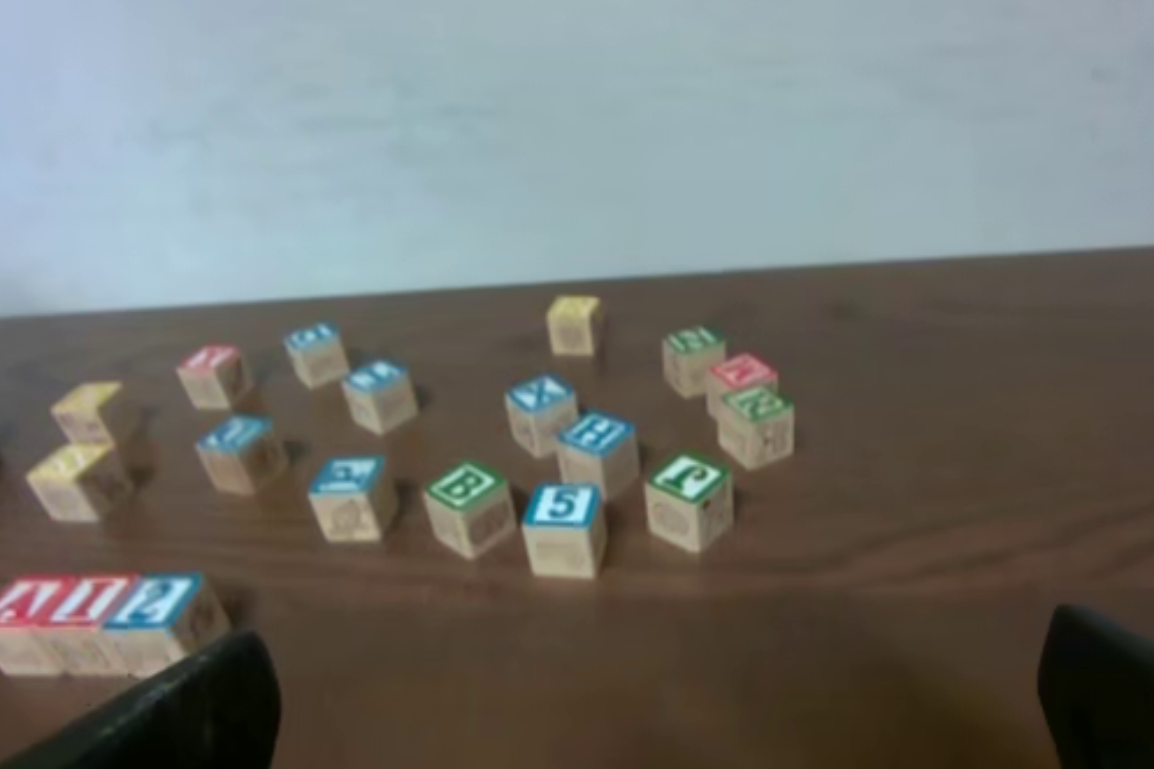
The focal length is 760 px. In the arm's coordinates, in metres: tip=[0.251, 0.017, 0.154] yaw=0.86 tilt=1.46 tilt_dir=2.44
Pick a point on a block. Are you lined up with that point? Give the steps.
Block: pixel (470, 502)
Where the gripper would land if lowered straight down: below the picture
Gap right in the picture ≈ -0.091 m
Gap up in the picture ≈ 0.210 m
Picture right, in the arm's axes = (cos(yaw), sin(yaw)) = (cos(0.86), sin(0.86)) = (0.652, 0.758)
Picture up, in the arm's axes = (-sin(yaw), cos(yaw)) = (-0.758, 0.652)
Move = gap right * picture right + gap up * picture up = -0.091 * (0.652, 0.758) + 0.210 * (-0.758, 0.652) = (-0.219, 0.068) m
New position = tip + move = (0.251, 0.017) + (-0.219, 0.068) = (0.032, 0.085) m
Distance to move = sqrt((-0.219)^2 + 0.068^2) = 0.229 m
Lined up (within 0.02 m)? 0.229 >= 0.02, so no
